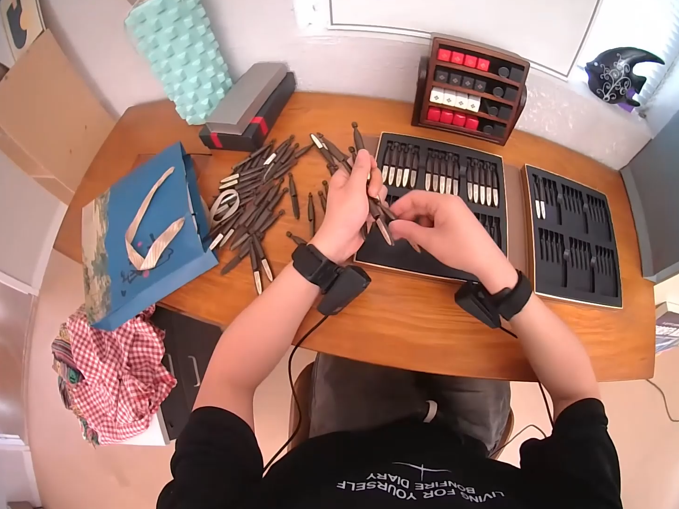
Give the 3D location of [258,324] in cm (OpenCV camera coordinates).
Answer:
(-9.4, 8.1, 31.7)

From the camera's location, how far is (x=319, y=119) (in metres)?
0.522

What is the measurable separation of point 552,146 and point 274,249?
601 millimetres

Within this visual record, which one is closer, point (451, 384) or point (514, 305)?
point (514, 305)

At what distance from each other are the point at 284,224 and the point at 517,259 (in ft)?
1.197

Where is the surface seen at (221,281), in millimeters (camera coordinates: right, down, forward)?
(-179, 41, 409)

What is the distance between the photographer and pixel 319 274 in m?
0.339

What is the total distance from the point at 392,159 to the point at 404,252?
0.544 feet

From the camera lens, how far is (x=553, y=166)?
1.437ft

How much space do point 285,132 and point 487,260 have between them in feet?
1.391

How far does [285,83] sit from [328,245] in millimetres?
404

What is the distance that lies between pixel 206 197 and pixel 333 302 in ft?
1.003

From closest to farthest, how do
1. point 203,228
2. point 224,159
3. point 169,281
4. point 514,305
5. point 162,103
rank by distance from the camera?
point 514,305
point 169,281
point 203,228
point 224,159
point 162,103

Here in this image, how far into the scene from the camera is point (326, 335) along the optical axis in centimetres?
37.1

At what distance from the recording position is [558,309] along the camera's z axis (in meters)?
0.337

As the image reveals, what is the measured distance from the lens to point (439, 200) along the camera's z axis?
0.960 feet

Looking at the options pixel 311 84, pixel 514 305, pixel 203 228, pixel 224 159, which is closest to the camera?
pixel 514 305

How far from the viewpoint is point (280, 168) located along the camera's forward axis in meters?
0.477

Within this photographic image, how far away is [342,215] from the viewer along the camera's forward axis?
0.325 metres

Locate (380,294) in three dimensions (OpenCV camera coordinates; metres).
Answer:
(0.056, 0.055, 0.393)

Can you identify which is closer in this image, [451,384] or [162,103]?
[451,384]

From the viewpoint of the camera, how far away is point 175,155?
17.65 inches

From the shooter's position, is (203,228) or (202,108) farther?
(202,108)
